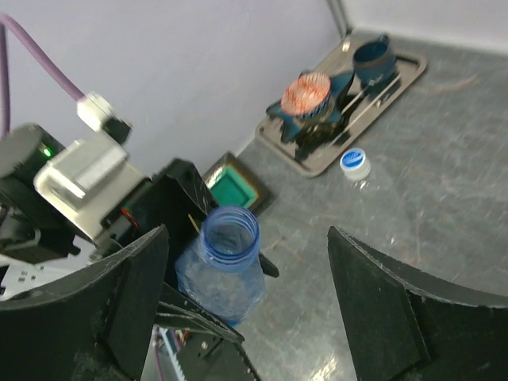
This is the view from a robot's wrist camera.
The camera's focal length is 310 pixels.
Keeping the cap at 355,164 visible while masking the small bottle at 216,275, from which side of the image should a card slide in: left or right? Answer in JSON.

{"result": "left"}

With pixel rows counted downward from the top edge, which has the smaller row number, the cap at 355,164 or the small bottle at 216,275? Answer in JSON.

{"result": "the cap"}

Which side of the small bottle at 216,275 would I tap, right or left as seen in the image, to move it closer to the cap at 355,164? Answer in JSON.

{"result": "left"}

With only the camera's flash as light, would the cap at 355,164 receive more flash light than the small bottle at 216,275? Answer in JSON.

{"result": "no"}

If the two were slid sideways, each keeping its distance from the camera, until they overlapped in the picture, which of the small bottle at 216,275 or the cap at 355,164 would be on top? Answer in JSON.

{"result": "the small bottle"}

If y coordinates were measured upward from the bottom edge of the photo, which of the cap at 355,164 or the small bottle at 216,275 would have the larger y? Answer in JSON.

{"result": "the cap"}

